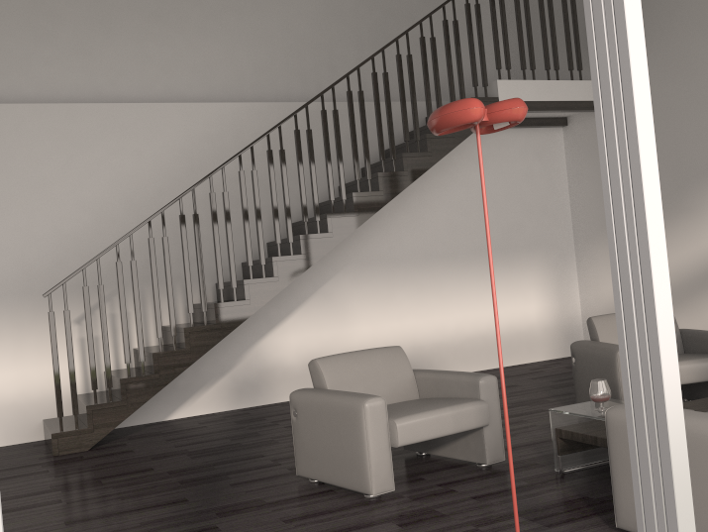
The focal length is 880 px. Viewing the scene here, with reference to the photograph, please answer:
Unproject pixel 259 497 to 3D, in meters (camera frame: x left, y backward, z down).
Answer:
(0.52, -4.94, 1.29)

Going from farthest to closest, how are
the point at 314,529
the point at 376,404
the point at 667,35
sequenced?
the point at 667,35
the point at 376,404
the point at 314,529

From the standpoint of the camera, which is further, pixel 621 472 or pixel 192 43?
pixel 192 43

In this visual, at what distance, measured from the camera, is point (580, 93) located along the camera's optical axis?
30.0 ft

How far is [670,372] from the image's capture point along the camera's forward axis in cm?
214

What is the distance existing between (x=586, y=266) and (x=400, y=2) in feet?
12.8

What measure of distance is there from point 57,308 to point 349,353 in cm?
371

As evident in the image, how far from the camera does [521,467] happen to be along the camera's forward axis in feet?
16.4

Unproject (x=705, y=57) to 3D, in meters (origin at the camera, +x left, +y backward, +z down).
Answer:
(-3.32, -8.14, -1.97)

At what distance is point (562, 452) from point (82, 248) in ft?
16.6

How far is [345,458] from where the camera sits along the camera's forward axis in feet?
15.6

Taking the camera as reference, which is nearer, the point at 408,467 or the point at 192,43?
the point at 408,467

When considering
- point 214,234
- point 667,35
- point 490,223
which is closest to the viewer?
point 214,234

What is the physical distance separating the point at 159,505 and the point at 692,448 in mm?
3047

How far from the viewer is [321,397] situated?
495cm

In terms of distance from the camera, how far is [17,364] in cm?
786

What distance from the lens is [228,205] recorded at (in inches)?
301

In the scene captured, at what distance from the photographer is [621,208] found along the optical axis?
2.21m

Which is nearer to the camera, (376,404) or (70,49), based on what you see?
(376,404)

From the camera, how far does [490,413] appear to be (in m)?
5.02

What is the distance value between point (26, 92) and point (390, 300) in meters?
4.25

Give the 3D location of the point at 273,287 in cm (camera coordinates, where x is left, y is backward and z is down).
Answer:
(70, -776, 19)

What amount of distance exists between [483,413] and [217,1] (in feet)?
21.3
